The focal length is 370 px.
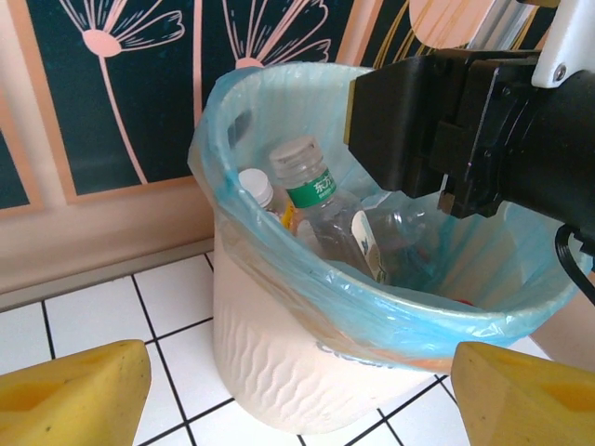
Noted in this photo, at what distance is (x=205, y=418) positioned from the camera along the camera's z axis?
0.383 m

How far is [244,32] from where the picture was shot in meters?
0.367

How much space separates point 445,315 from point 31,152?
1.244 ft

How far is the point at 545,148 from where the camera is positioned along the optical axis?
13.2 centimetres

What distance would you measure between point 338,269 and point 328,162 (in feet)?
0.796

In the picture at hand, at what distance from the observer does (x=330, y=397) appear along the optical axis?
28.0 cm

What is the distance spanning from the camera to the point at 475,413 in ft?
0.273

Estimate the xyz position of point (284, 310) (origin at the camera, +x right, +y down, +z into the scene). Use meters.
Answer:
(-0.006, 0.049, 0.213)

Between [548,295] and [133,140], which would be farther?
[133,140]

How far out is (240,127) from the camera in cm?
29.4

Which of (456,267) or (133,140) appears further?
(133,140)

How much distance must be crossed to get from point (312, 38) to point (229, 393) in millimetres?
408

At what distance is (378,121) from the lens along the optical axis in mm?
168

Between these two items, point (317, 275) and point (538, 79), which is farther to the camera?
point (317, 275)

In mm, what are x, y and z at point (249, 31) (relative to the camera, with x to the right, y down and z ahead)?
(-46, -195, 368)

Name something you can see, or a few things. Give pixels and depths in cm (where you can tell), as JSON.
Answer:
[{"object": "white-capped bottle", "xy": [256, 186]}, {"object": "light blue bag", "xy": [280, 280], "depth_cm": 19.0}]

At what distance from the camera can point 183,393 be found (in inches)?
15.52
